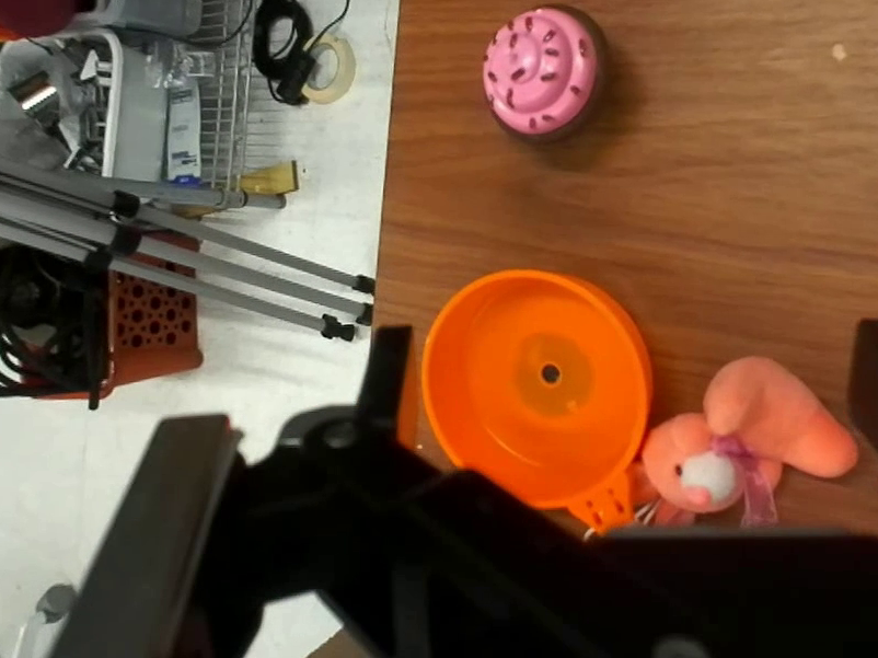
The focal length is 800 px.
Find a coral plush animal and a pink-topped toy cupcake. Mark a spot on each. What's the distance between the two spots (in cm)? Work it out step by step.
Coral plush animal: pixel (771, 419), depth ≈ 25.7 cm
Pink-topped toy cupcake: pixel (543, 72), depth ≈ 27.4 cm
Gap in the image plane ≈ 13.6 cm
Depth gap = 27.4 - 25.7 = 1.7 cm
Distance = √(gap in the image plane² + depth gap²) = √(13.6² + 1.7²) = 13.7 cm
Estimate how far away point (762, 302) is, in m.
0.283
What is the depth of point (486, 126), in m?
0.341
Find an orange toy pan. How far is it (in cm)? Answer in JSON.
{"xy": [535, 387], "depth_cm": 31.5}
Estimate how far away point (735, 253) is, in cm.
28.8
